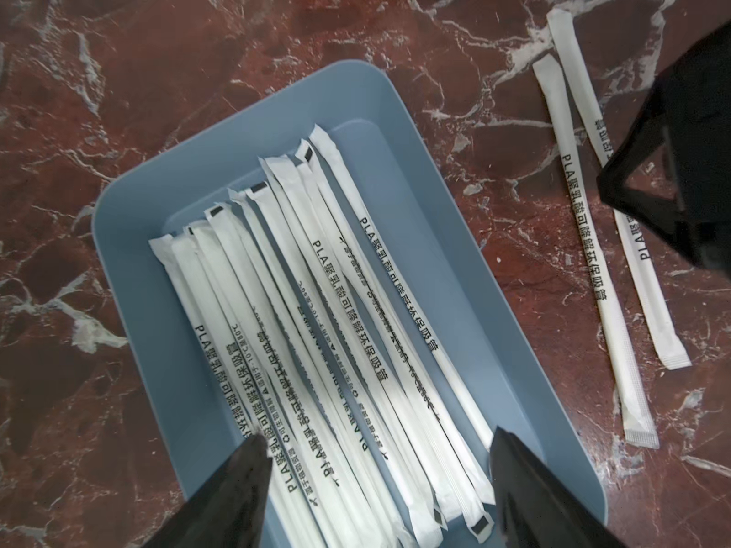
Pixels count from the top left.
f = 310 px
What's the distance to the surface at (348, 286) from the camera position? 196 millimetres
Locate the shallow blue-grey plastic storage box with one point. (207, 156)
